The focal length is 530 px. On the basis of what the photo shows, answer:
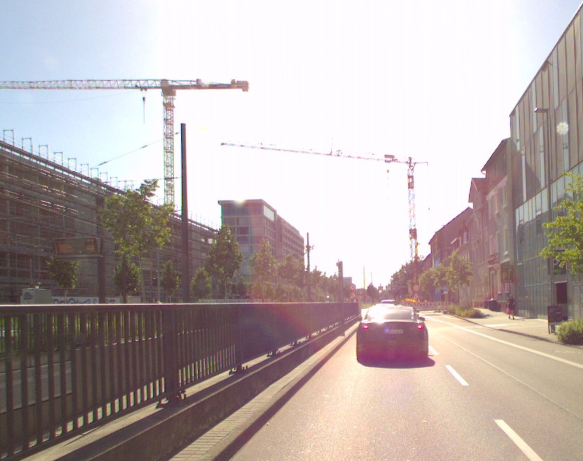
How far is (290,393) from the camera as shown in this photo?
8353 millimetres

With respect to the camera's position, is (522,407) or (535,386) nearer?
(522,407)

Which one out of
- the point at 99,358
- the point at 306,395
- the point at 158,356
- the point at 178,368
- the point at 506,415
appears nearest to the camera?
the point at 99,358

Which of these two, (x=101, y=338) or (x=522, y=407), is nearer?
(x=101, y=338)

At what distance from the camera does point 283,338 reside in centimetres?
1118

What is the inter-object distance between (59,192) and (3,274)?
1327 centimetres

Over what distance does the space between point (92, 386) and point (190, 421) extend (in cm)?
151

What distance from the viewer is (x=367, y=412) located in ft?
23.4

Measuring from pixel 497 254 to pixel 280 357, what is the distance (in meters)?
44.5

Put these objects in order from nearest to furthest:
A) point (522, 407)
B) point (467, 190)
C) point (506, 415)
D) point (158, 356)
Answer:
point (158, 356)
point (506, 415)
point (522, 407)
point (467, 190)

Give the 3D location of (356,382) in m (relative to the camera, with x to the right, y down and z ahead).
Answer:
(1.25, 2.84, 9.78)

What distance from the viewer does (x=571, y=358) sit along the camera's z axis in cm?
1293

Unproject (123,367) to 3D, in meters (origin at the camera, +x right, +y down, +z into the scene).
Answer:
(-1.37, 1.14, 4.63)

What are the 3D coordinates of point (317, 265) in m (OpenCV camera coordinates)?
(3.77, 4.63, 70.50)

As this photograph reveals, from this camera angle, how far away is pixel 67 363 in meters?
3.85

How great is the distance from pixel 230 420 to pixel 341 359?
7.97 m

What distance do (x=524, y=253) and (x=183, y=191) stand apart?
1094 inches

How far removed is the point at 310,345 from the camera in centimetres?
1371

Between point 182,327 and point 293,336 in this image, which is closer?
point 182,327

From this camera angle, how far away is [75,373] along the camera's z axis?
154 inches

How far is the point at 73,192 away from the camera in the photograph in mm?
84429

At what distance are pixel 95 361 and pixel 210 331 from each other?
8.79 ft

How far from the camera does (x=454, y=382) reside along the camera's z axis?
9.45 meters
